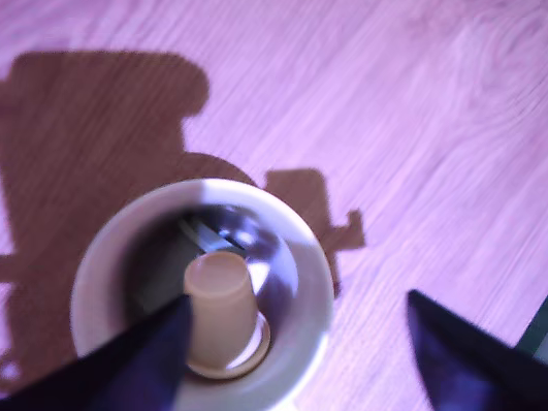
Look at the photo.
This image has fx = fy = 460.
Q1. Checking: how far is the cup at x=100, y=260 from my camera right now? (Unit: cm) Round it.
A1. 15 centimeters

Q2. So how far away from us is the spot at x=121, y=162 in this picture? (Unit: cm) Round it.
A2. 23 centimeters

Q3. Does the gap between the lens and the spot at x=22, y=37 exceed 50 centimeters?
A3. no

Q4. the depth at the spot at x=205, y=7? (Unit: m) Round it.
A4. 0.24 meters

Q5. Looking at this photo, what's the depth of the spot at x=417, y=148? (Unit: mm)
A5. 255 millimeters

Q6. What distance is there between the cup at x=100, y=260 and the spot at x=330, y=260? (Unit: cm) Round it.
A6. 12 centimeters

